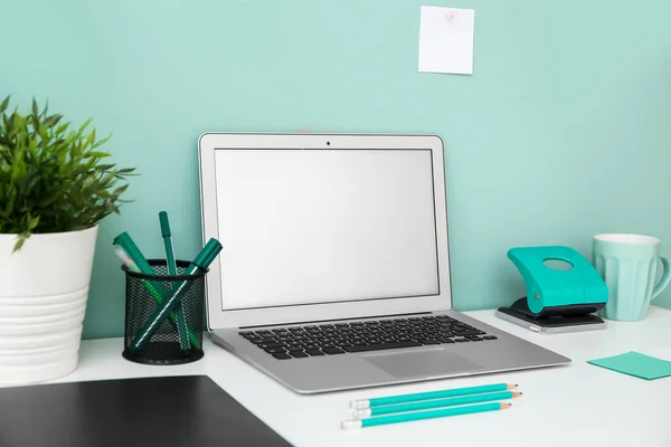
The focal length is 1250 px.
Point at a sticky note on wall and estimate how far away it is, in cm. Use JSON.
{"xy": [446, 39], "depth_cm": 151.9}
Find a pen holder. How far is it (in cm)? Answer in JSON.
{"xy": [168, 329], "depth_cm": 128.8}
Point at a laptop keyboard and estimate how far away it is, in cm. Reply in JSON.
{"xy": [362, 335], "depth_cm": 136.0}
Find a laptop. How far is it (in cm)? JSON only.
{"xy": [340, 264], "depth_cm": 143.9}
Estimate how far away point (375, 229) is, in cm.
146.1
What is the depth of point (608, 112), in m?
1.65
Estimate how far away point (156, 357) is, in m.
1.27
